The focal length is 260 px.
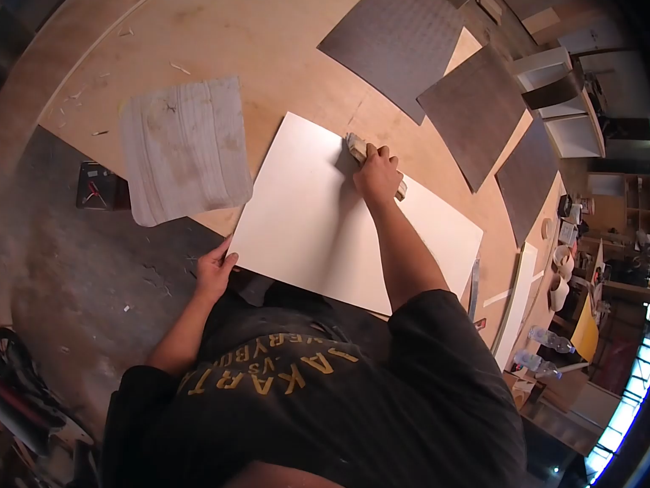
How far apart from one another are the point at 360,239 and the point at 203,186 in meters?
0.45

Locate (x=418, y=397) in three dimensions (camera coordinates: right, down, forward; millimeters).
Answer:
(90, 141, 200)

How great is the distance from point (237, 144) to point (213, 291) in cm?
34.3

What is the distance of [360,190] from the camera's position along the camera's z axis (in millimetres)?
541

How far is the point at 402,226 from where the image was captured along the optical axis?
0.45 metres

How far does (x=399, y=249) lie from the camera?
1.386 ft

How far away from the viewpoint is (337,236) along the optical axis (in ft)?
2.02

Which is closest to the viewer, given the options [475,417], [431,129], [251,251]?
[475,417]

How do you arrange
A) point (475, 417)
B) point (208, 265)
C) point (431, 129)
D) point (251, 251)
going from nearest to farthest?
point (475, 417) < point (208, 265) < point (251, 251) < point (431, 129)

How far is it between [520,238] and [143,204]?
1.29 m

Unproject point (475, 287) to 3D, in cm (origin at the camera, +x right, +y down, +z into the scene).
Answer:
(55.6, 15.6, 83.6)

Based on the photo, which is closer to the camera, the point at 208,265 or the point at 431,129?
the point at 208,265

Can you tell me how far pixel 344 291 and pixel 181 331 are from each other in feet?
1.27

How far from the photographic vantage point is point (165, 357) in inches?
13.90

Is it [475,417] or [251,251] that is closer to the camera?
[475,417]

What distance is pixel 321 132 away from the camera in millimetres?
568

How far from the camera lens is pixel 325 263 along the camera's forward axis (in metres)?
0.61

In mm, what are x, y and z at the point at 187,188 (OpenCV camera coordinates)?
(-139, -58, 235)

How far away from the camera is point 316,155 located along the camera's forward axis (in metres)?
0.57

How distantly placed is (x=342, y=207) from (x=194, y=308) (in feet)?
1.30

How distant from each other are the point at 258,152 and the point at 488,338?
3.713ft

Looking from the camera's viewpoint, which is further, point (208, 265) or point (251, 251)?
point (251, 251)

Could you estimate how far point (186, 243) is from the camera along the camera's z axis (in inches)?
48.42
